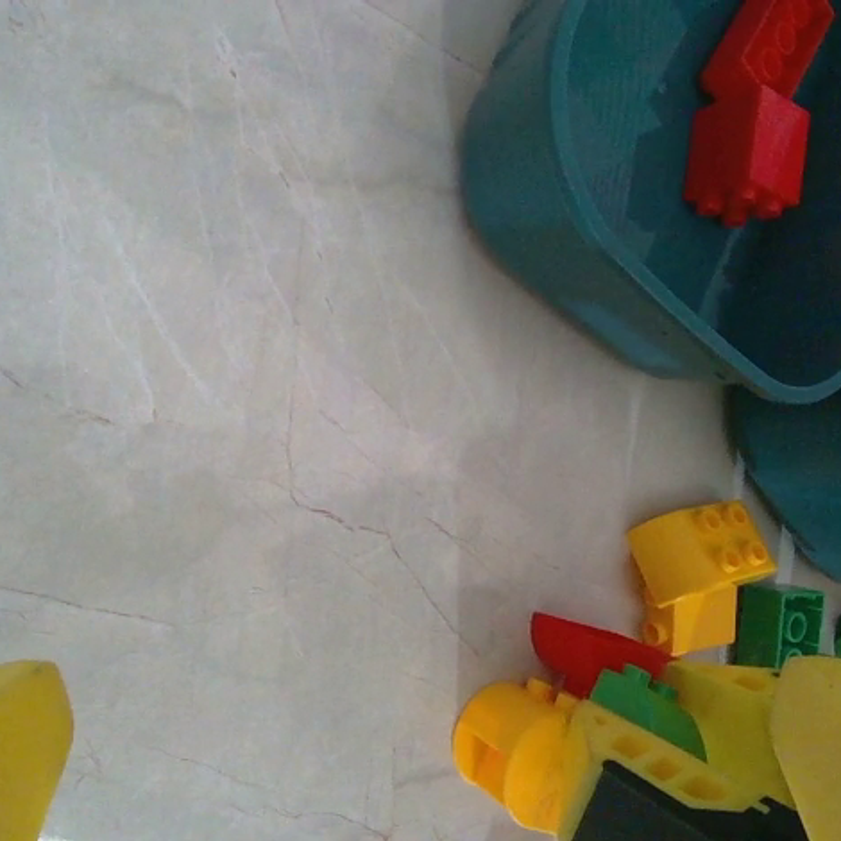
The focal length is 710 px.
How far is the green brick at <779, 616> from me, looking through this camera? 29.9 centimetres.
Left or right of the gripper: the red lego at <748, 138>? Right.
Does the end effector need a leftward or rightward shift to align with the green brick at <779, 616>? Right.
How far in the gripper's pointing direction does the red lego at <748, 138> lie beyond the fingertips? 22.4 centimetres.
